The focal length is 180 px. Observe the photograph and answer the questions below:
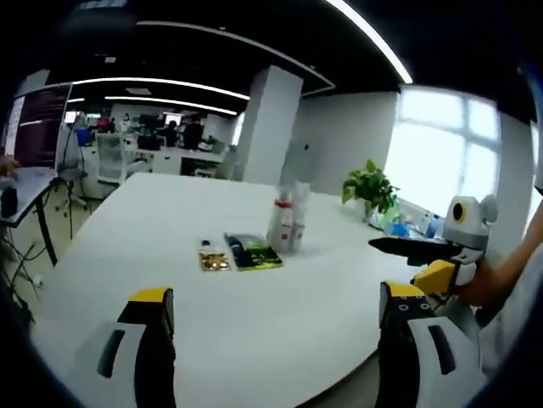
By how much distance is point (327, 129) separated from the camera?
3.110 metres

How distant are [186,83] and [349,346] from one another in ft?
17.145

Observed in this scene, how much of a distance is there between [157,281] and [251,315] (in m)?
0.176

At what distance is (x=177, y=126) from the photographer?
403.4cm

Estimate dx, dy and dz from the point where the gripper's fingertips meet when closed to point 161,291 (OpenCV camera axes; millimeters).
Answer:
(-66, 3, -40)

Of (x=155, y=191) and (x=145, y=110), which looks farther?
(x=145, y=110)

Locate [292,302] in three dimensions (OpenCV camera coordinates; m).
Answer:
(0.033, 0.184, 0.302)

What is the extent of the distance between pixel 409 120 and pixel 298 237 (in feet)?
8.481

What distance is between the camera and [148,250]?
0.315 m

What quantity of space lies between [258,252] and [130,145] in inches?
113.27

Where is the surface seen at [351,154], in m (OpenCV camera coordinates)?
(1.244, -0.804, 2.651)

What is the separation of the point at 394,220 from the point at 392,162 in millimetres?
1499

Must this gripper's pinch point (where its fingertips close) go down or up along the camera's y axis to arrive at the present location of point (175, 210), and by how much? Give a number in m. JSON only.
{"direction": "up", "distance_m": 0.029}

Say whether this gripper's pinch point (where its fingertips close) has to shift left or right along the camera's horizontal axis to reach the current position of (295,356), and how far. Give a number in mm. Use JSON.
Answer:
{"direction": "right", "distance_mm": 32}

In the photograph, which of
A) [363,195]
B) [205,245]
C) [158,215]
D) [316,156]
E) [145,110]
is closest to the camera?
[205,245]

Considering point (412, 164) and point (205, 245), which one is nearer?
point (205, 245)

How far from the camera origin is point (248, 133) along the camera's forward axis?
2.837 metres

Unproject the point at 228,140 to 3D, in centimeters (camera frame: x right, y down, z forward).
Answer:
(-150.5, -206.8, 550.7)

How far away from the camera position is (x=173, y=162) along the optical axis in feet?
6.663

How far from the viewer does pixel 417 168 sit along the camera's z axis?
1.766 metres

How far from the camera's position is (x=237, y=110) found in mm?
5119

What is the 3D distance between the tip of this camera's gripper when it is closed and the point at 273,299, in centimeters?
21.5

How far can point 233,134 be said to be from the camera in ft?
17.141

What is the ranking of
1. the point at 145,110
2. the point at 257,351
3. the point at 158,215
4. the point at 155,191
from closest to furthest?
the point at 257,351 → the point at 158,215 → the point at 155,191 → the point at 145,110

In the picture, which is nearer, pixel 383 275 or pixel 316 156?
pixel 383 275

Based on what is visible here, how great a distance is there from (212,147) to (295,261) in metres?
3.727

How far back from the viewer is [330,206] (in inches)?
46.38
